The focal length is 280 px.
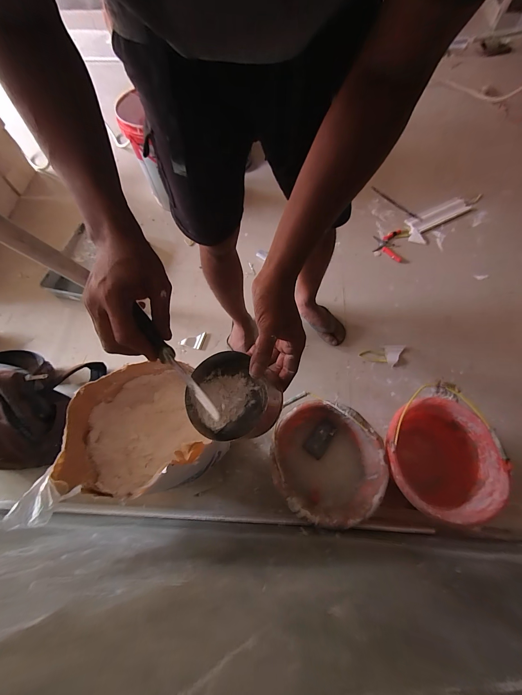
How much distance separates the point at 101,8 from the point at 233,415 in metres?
1.380

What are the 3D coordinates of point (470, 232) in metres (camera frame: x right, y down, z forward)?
(0.979, -0.537, 1.291)

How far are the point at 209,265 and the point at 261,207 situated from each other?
904 millimetres

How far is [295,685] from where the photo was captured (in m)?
0.176

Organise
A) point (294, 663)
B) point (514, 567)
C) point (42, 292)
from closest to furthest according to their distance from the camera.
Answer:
point (294, 663), point (514, 567), point (42, 292)

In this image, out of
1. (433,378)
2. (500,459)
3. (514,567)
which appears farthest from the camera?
(433,378)

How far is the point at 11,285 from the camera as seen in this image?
1250 millimetres

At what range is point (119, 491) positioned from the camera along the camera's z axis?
0.476 meters

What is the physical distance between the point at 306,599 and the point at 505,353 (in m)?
1.206

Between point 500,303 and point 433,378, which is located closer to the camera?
point 433,378

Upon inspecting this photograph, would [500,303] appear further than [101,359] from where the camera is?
Yes

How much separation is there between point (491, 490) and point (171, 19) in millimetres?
992

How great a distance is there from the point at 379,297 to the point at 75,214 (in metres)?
1.698

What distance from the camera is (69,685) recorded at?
0.535ft

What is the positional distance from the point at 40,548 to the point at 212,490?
48.6cm

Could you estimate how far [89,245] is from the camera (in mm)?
1191

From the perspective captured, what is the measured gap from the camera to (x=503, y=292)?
1137 millimetres

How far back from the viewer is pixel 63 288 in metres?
1.151

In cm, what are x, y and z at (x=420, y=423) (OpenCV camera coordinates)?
(50.2, 23.9, 87.3)

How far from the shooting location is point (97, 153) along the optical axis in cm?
30.5

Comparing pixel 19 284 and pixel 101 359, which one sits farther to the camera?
pixel 19 284

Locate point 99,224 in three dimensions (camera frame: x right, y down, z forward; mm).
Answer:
(-174, -133, 299)

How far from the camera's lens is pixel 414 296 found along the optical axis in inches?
45.05
